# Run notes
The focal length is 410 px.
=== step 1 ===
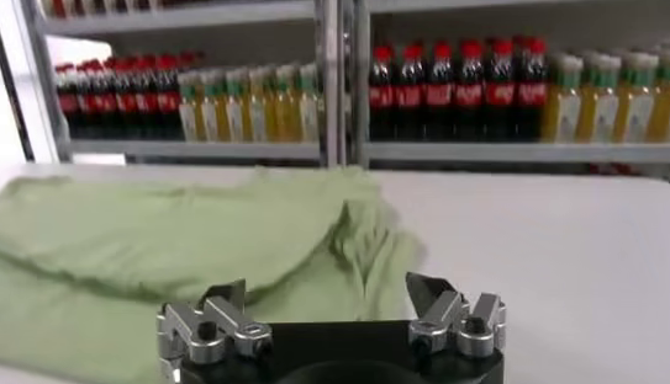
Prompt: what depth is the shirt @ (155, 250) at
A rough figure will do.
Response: 389 mm

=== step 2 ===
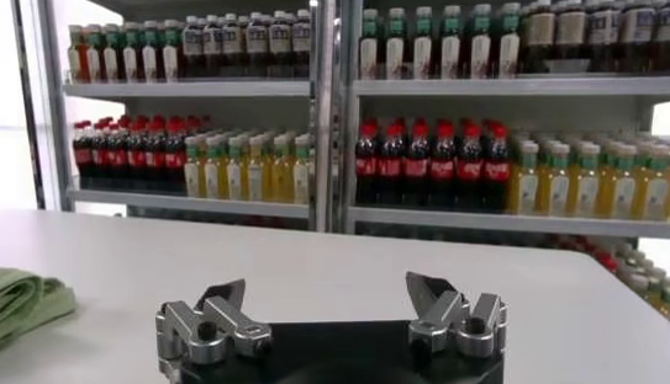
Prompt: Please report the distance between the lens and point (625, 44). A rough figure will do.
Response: 1037 mm

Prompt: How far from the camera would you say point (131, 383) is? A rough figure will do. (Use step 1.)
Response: 229 mm

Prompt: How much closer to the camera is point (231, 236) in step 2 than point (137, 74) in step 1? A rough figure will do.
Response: 466 mm

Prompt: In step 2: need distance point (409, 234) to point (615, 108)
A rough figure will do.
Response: 771 mm

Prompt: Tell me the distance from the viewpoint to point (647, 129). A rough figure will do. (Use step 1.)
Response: 954 mm

